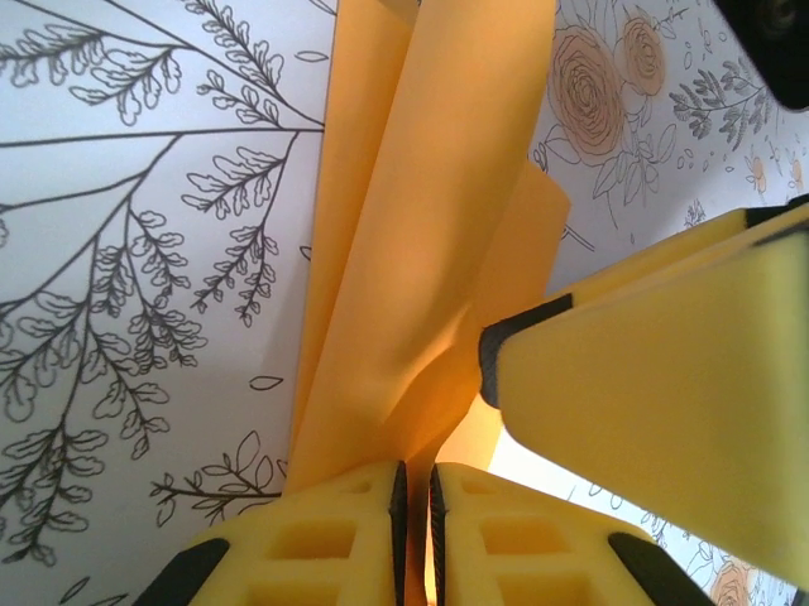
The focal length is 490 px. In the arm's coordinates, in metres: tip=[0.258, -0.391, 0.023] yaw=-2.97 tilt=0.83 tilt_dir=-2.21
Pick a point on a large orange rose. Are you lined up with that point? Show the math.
Large orange rose: pixel (585, 82)
Spot straight below the gripper: (418, 483)
Offset right in the picture ~ 0.068 m
Offset up in the picture ~ 0.103 m
Picture right, in the arm's axes = (cos(yaw), sin(yaw)) = (cos(-2.97), sin(-2.97)) = (-0.985, -0.171)
Picture up, in the arm's axes = (-sin(yaw), cos(yaw)) = (0.171, -0.985)
Move = offset right * picture right + offset up * picture up = 0.068 * (-0.985, -0.171) + 0.103 * (0.171, -0.985) = (-0.049, -0.113) m
Target = tip + move = (0.258, -0.391) + (-0.049, -0.113) = (0.209, -0.504) m
Distance to move = sqrt((-0.049)**2 + (-0.113)**2) = 0.123 m
Lined up (within 0.02 m)? 0.123 >= 0.02, so no
